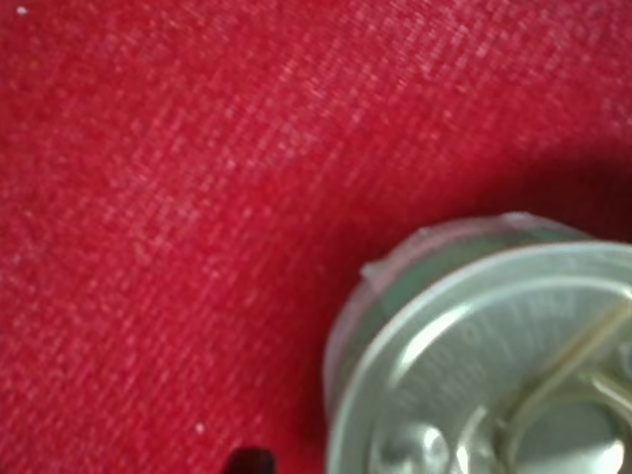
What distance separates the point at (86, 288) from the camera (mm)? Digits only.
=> 137
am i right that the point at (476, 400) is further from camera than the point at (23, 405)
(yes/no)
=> no
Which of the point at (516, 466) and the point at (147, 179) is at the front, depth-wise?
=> point at (516, 466)
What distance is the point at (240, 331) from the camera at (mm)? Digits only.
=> 140
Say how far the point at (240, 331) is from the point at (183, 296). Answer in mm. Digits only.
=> 11
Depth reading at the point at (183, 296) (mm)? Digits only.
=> 138
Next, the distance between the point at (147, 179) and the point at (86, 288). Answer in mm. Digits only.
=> 21
